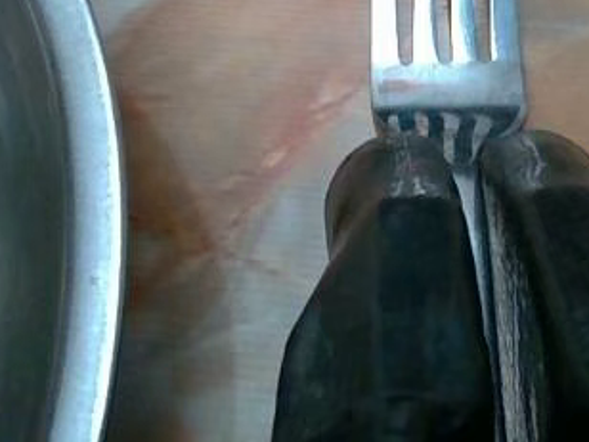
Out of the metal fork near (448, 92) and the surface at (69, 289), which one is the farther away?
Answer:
The metal fork near (448, 92) is farther.
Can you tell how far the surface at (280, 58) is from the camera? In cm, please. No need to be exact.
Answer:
12 cm or so.
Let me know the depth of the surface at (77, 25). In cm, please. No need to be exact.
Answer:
Roughly 9 cm.
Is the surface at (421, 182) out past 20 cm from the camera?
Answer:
no
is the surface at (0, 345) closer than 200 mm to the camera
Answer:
yes
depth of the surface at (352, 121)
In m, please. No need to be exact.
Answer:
Its depth is about 0.11 m.
